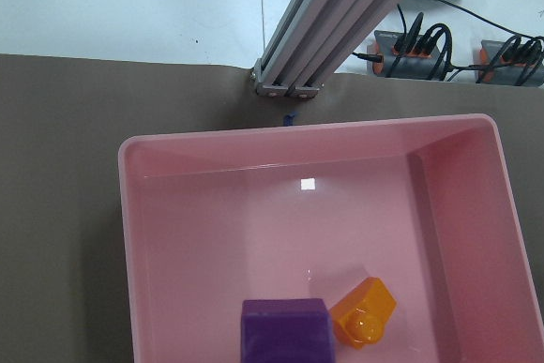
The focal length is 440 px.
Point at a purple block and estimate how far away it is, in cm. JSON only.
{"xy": [287, 347], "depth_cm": 14.4}
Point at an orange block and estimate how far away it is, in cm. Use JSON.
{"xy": [360, 316], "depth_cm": 38.7}
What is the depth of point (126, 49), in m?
0.545
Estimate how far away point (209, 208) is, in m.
0.416
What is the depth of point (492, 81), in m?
0.634
